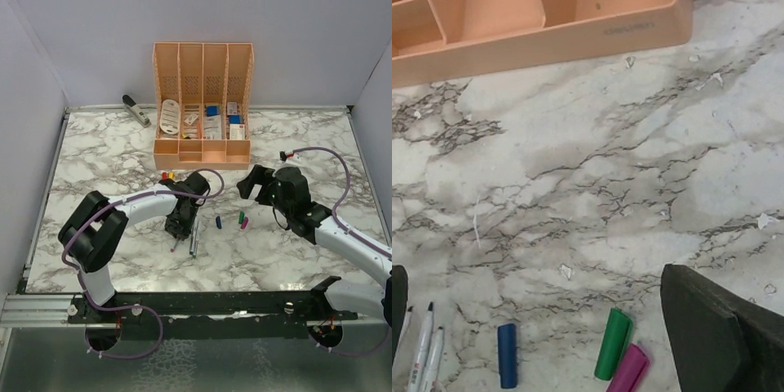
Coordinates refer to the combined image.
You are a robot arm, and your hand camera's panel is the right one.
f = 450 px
The side of the gripper that the green cap @ (614,342) is on is the right.
Lining my fingers up with the magenta cap @ (625,378) takes a sideways move of 48 millimeters to the right.
The Euclidean distance from the gripper fingertips to the blue cap @ (508,355) is 160 millimeters.
